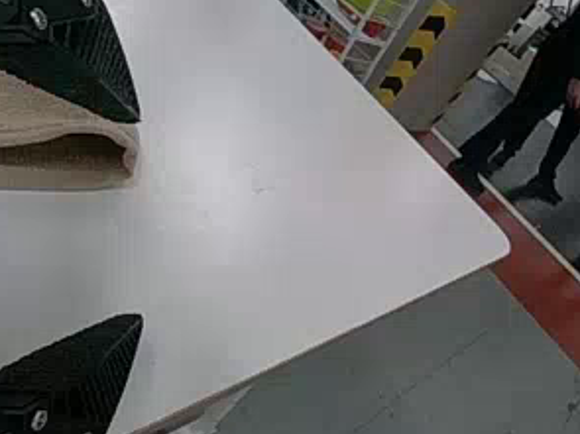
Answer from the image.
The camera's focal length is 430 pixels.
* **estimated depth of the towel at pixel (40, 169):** 26.7 centimeters
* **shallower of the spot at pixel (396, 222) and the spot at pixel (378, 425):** The spot at pixel (396, 222)
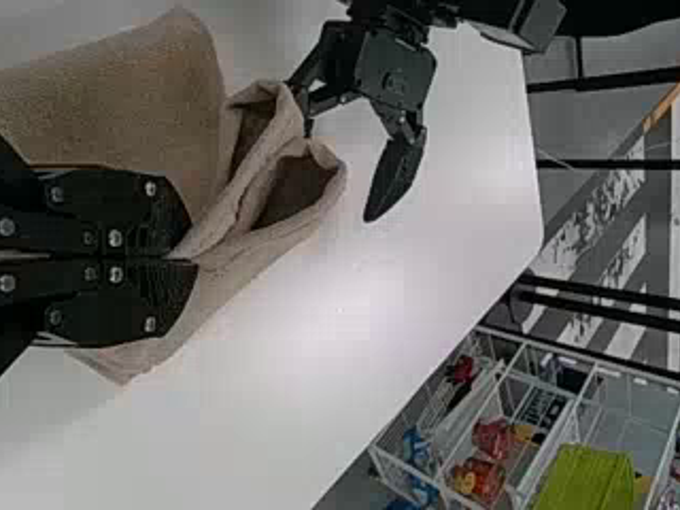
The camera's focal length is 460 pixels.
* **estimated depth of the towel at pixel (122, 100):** 31.8 centimeters
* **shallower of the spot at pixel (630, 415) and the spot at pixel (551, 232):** The spot at pixel (630, 415)
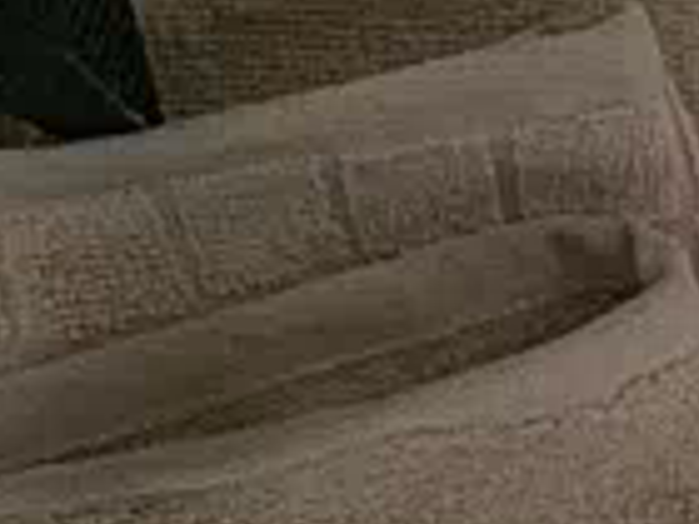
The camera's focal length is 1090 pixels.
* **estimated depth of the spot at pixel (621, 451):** 21.3 centimeters
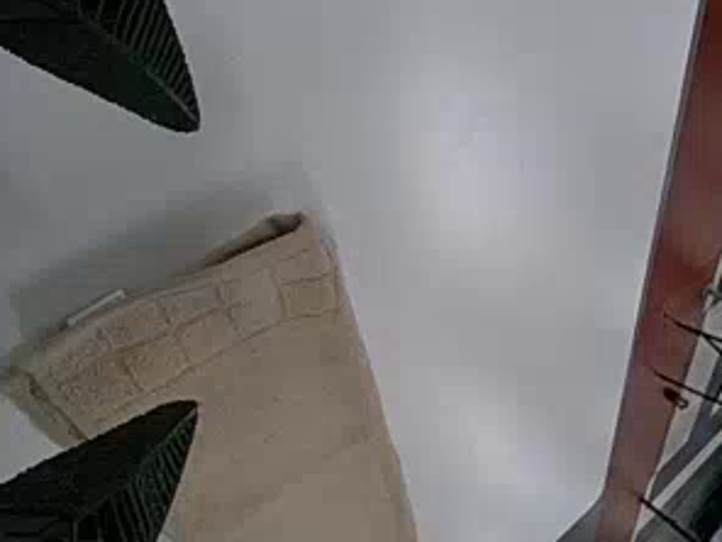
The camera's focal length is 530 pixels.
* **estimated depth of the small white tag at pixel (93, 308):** 26.5 centimeters
